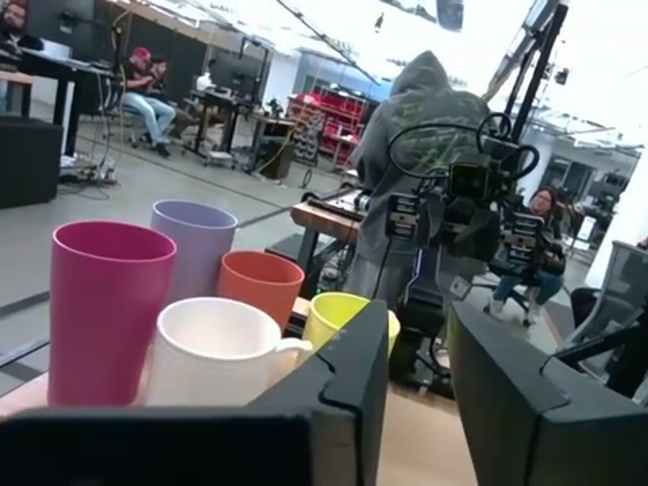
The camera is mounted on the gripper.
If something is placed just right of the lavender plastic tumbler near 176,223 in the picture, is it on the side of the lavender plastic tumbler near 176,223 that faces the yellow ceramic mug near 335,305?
yes

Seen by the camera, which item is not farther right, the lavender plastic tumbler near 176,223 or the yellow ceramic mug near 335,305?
the lavender plastic tumbler

